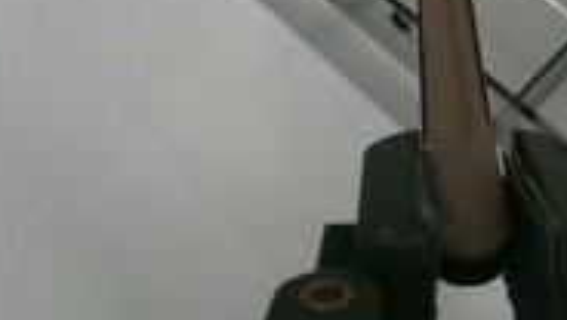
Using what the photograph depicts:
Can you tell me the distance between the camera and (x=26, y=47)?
0.221 m

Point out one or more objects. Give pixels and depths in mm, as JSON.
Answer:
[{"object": "brown stick", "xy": [454, 72], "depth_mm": 107}]

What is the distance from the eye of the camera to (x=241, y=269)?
0.610 feet

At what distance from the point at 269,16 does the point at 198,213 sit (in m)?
0.063

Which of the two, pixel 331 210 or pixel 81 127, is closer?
pixel 331 210

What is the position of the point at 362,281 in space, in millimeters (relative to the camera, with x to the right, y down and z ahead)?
(9, 13, 73)

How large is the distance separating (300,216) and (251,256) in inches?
0.67

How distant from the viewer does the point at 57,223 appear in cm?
20.2

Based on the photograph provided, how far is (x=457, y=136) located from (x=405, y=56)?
0.274 feet

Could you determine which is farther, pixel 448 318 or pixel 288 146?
pixel 288 146

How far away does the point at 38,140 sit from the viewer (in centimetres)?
21.1

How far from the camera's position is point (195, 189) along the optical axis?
7.70 inches

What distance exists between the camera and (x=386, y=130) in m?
0.188

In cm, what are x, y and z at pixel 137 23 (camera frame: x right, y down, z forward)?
(-4.3, -4.2, 21.6)

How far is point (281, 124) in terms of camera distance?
7.70 inches

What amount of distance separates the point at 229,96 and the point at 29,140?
0.196 ft

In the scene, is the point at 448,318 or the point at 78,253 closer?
the point at 448,318

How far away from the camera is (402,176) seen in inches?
3.56
